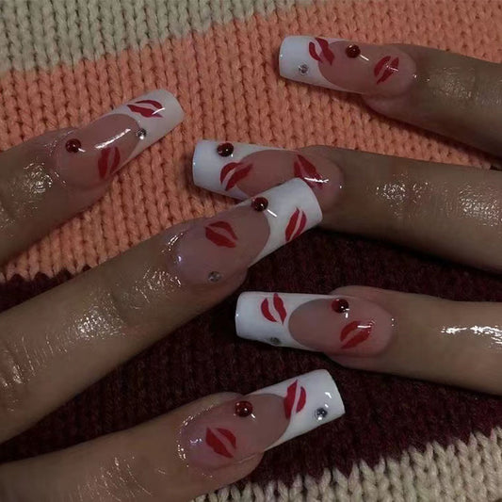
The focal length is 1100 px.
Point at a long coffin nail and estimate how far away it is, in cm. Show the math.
Location: (261, 420)
Opposite edges: (182, 452), (336, 390)
Apparent size = sqrt((336 - 182)^2 + (452 - 390)^2) = 166 px
Physical size: about 3.3 cm
Distance = focal length * physical size / apparent size = 1100 * 3.3 / 166 = 21.9 cm
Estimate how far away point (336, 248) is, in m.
0.239
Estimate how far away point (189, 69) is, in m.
0.248
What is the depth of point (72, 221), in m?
0.240
